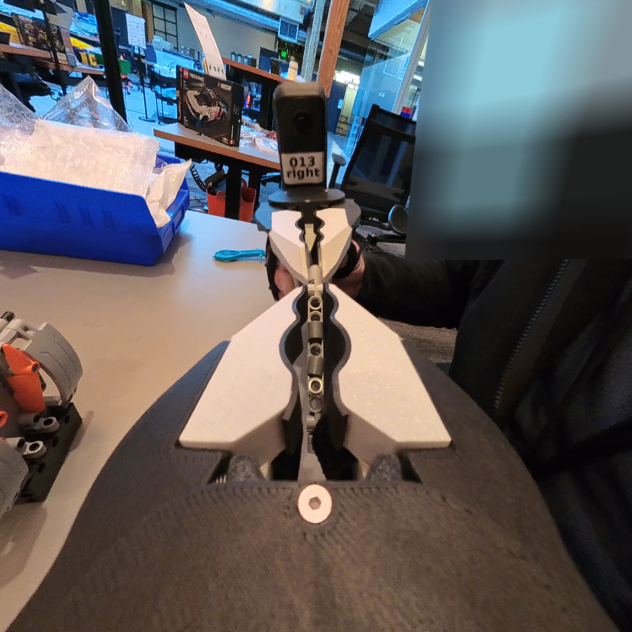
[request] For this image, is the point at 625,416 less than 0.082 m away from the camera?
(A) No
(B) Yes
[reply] (A) No
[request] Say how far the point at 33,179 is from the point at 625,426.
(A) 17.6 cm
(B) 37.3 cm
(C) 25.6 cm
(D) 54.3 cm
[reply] (D) 54.3 cm
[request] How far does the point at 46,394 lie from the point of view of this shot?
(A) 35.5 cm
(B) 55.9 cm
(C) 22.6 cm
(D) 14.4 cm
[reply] (C) 22.6 cm
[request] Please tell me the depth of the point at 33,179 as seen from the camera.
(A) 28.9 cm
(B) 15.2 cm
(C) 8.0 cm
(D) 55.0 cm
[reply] (A) 28.9 cm
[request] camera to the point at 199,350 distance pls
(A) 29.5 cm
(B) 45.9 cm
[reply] (A) 29.5 cm
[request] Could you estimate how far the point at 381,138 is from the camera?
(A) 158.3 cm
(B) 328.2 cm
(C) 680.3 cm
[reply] (A) 158.3 cm
